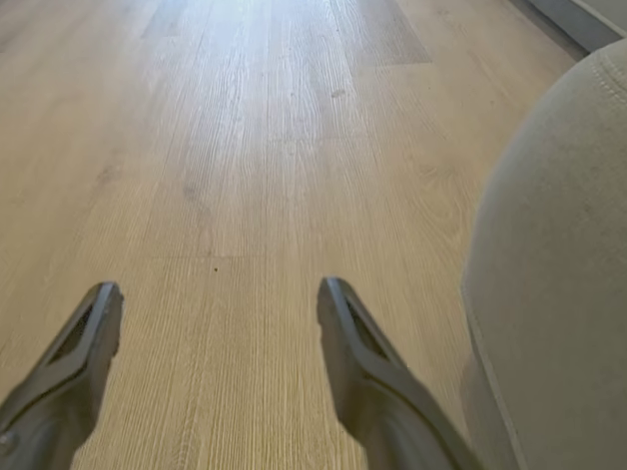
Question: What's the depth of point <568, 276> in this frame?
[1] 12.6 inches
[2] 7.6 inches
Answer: 1

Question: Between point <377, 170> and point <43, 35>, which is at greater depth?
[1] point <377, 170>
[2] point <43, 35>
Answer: 2

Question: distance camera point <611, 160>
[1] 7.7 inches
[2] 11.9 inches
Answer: 2

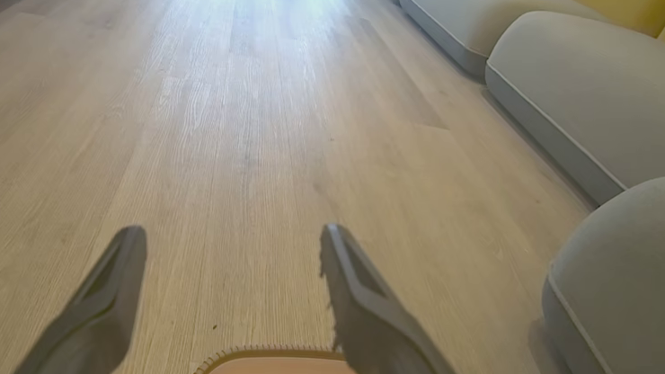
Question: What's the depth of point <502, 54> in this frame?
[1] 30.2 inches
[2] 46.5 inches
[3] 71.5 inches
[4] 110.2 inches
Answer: 3

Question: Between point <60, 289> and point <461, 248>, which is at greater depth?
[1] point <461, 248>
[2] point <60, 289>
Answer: 1

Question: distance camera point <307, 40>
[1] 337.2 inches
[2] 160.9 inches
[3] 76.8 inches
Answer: 3

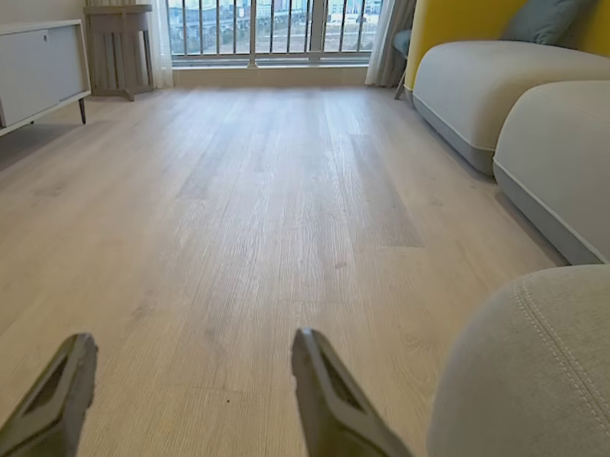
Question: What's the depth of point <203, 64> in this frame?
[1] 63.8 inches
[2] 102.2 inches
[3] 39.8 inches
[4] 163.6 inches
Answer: 4

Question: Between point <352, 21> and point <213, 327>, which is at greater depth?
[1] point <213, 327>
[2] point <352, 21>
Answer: 2

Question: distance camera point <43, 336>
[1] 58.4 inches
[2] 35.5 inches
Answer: 2

